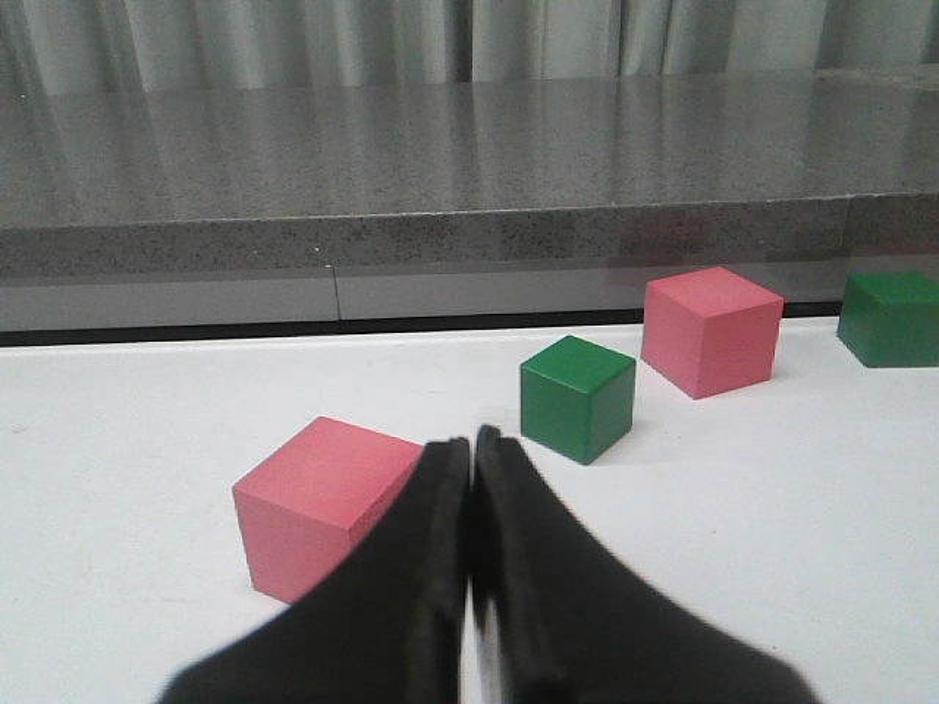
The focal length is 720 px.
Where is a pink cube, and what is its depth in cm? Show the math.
Position in the image: (712, 321)
Endpoints: (645, 328), (776, 337)
Size in pixels = sqrt((776 - 645)^2 + (337 - 328)^2) = 131 px
Real size: about 8.3 cm
Distance from the camera = focal length * real size / size in pixels = 720 * 8.3 / 131 = 45.6 cm
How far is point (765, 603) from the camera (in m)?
0.32
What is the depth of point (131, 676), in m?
0.30
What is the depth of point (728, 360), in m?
0.46
